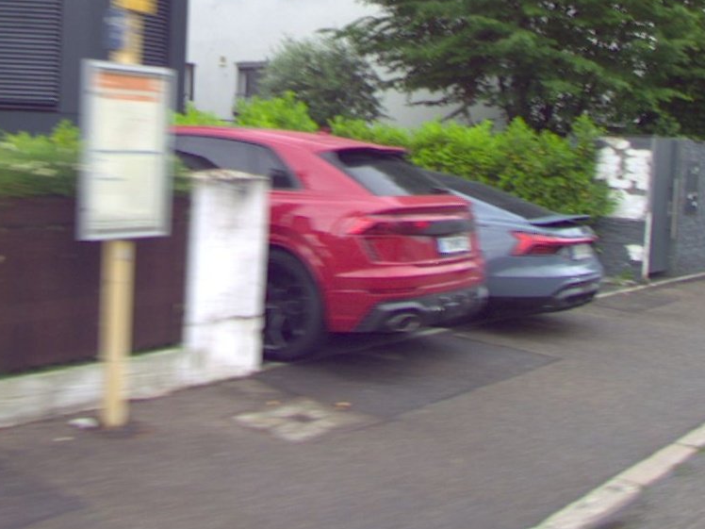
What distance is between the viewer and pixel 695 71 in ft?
58.0

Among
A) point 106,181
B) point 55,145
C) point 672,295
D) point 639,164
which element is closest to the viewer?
point 106,181

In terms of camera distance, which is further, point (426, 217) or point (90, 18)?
point (90, 18)

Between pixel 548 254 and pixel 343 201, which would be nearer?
pixel 343 201

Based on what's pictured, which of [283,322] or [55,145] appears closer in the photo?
[55,145]

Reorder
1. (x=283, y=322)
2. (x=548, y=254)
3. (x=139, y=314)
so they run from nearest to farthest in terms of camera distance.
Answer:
(x=139, y=314), (x=283, y=322), (x=548, y=254)

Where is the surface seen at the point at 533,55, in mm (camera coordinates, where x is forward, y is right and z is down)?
(14659, 2638, -3026)

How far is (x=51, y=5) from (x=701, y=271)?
1008cm

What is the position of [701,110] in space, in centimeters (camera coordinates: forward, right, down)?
(1787, 595, -265)

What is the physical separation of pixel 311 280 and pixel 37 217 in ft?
7.62

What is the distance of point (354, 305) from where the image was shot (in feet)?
21.3

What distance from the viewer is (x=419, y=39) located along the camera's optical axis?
16.8m

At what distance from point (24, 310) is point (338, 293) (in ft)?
7.77

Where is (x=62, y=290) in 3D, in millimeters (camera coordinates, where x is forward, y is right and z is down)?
(4935, -1570, 150)

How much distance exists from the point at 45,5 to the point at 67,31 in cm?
49

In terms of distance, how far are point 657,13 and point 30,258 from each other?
42.5 feet

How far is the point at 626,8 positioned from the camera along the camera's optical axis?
14448 mm

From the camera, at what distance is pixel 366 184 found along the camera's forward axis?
6.82 metres

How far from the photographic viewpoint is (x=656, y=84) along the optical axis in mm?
15680

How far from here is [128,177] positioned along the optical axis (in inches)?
190

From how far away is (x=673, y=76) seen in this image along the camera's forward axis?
1831 cm

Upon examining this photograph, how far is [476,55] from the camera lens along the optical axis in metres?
15.7

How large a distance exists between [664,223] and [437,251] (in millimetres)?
7853
